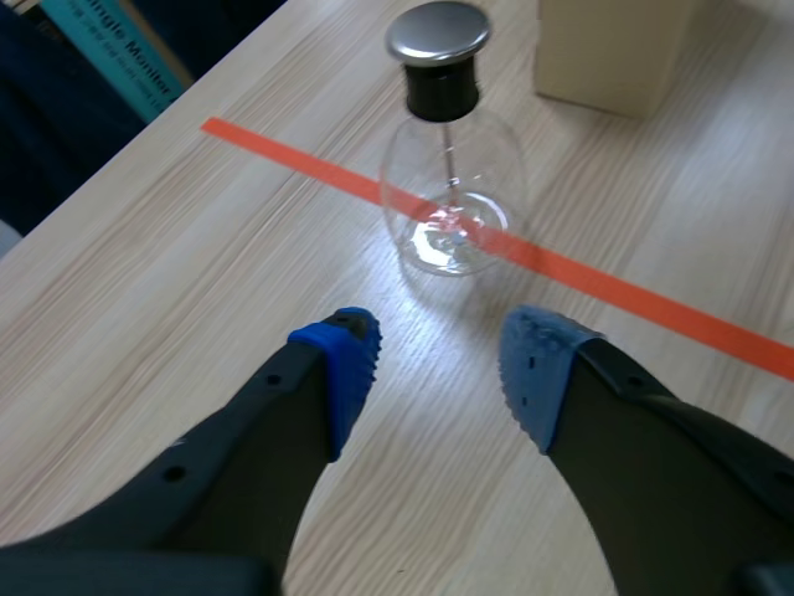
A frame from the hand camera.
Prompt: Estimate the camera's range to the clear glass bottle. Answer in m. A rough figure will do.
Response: 0.27 m.

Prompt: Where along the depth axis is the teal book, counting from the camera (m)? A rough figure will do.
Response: 0.50 m.

